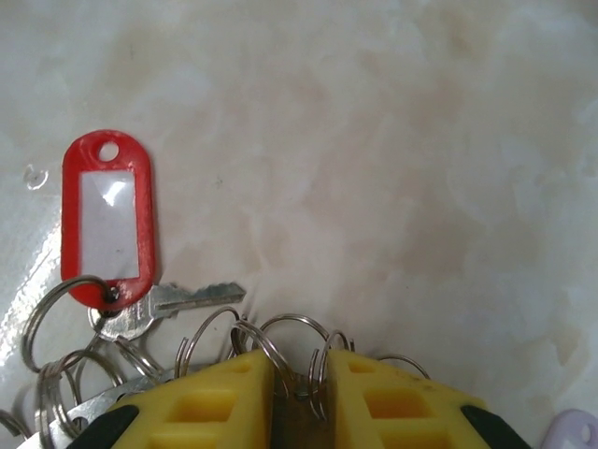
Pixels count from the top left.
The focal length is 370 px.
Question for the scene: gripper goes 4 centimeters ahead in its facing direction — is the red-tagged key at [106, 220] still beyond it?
no

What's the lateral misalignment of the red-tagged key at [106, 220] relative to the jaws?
5.3 centimeters left

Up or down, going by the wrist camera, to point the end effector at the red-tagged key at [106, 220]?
up

